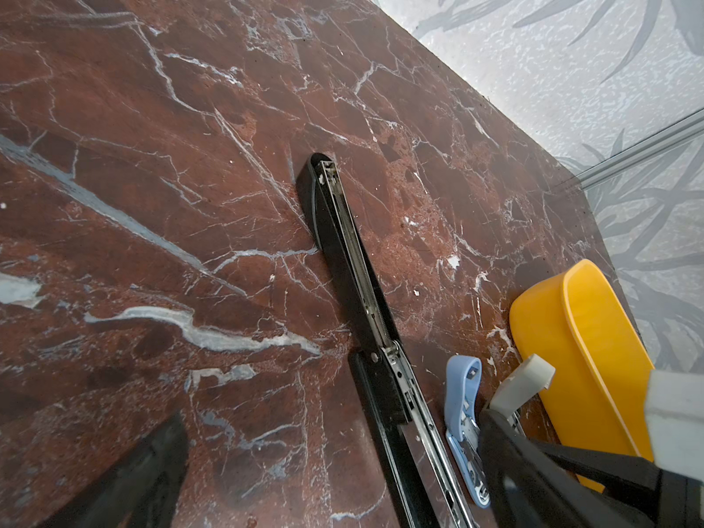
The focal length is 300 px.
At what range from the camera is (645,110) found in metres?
0.671

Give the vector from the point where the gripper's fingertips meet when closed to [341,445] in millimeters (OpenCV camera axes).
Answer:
(0, 55, 91)

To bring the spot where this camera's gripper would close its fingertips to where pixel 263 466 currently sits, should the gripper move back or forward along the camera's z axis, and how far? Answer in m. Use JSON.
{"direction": "forward", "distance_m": 0.061}

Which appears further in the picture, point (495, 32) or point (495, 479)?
point (495, 32)

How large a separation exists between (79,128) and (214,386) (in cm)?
15.4

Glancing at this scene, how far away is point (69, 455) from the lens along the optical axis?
11.4cm

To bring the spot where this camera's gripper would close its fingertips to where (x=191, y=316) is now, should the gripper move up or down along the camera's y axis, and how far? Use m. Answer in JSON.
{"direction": "up", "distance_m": 0.023}

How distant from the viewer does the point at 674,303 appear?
2.142ft

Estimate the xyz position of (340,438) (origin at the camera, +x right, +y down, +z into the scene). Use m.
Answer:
(-0.008, 0.102, 0.186)

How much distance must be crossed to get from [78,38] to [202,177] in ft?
0.345

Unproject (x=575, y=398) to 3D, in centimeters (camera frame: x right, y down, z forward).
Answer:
(20.9, 11.8, 29.4)

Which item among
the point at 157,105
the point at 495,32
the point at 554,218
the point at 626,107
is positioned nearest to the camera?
the point at 157,105

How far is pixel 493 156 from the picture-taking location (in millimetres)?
500

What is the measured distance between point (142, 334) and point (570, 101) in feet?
2.694

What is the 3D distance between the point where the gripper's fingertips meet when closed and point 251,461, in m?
0.088

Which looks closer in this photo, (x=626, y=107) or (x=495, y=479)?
(x=495, y=479)

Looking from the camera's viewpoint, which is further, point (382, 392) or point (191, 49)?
point (191, 49)

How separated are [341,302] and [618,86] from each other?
0.752 metres

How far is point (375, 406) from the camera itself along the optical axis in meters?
0.199

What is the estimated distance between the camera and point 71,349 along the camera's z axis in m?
0.125

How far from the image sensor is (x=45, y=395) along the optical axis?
115mm

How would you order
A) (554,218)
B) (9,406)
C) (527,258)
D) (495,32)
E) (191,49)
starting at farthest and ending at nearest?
(554,218)
(495,32)
(527,258)
(191,49)
(9,406)

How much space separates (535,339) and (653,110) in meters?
0.684

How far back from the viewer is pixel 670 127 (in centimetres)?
70.1

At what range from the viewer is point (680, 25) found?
0.532m

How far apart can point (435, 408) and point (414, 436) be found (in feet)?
0.209

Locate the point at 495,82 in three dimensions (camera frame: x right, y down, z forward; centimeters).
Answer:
(27.7, -33.0, 59.6)
